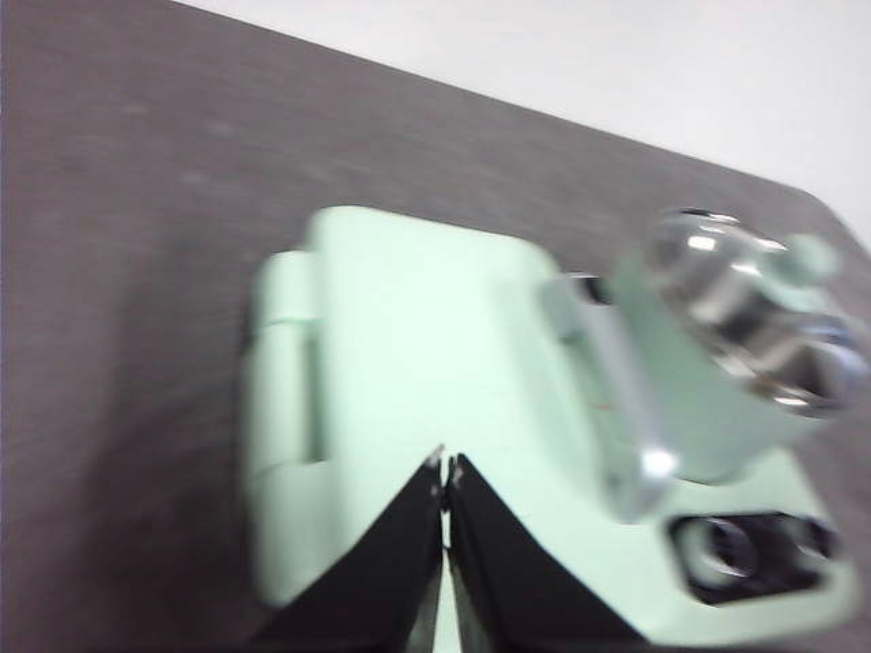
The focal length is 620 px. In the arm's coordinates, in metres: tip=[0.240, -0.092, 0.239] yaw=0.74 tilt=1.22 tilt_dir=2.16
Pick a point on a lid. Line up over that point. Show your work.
Lid: at (742, 289)
Spot straight below the gripper: below the picture
Gap right in the picture: about 0.204 m
Gap up in the picture: about 0.208 m
Picture right, in the arm's axes = (cos(yaw), sin(yaw)) = (cos(0.74), sin(0.74)) = (0.738, 0.674)
Picture up, in the arm's axes = (-sin(yaw), cos(yaw)) = (-0.674, 0.738)
Move = gap right * picture right + gap up * picture up = 0.204 * (0.738, 0.674) + 0.208 * (-0.674, 0.738) = (0.010, 0.291) m
Goal = tip + move = (0.240, -0.092) + (0.010, 0.291) = (0.250, 0.199) m
Length of the move = sqrt(0.010^2 + 0.291^2) = 0.291 m
Lined up to begin with (within 0.02 m)? 0.291 >= 0.02, so no
